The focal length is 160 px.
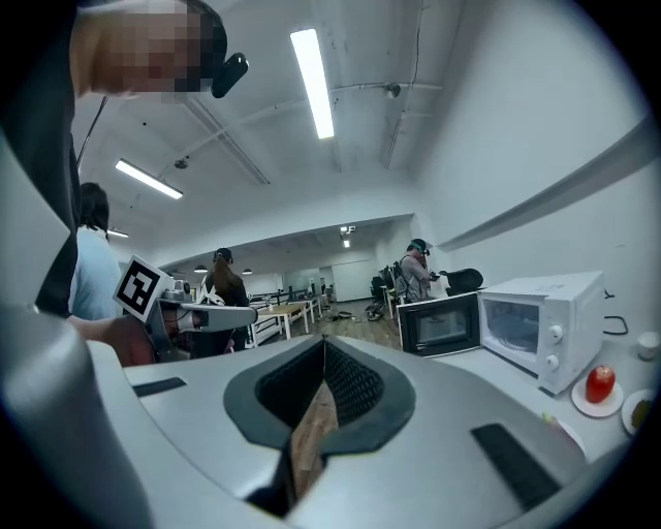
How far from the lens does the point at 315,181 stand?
9.479ft

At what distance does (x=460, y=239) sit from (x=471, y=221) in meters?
0.457

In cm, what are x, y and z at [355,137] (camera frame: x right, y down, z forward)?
(45.5, -201.1, 217.5)

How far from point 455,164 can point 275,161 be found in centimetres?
286.8

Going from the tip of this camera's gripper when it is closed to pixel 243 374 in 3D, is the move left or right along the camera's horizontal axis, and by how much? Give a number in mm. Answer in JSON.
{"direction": "left", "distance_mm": 28}

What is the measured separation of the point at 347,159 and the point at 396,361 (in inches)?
130.50

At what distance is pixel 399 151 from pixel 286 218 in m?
2.415

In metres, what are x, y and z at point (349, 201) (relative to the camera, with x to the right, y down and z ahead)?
(0.396, -1.075, 2.781)

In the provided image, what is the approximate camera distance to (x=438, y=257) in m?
2.342

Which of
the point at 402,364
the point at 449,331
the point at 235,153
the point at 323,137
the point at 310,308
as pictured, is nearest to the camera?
the point at 402,364

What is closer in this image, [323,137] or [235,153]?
[323,137]

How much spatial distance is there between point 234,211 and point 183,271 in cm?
378.6

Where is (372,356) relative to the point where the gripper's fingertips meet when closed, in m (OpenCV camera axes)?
(0.030, -0.003, -0.034)

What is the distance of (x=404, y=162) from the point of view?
2.586m

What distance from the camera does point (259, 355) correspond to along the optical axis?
0.232ft

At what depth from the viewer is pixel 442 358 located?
0.512 meters

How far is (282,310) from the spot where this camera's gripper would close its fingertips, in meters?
3.182

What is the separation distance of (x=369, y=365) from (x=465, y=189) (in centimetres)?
225.6

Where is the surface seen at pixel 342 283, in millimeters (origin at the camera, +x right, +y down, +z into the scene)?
(445, 745, 4865)

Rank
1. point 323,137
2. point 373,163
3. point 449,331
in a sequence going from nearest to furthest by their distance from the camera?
point 449,331, point 323,137, point 373,163

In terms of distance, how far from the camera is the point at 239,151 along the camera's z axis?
6.589 feet

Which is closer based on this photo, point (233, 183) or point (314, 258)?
point (233, 183)

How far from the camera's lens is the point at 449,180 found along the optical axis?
5.321 feet

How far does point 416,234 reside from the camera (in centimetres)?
268.0

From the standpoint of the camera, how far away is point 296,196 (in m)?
2.912

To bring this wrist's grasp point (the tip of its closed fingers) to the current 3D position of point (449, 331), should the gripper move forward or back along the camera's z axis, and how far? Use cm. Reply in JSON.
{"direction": "forward", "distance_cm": 42.7}

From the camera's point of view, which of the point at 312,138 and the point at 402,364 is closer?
the point at 402,364
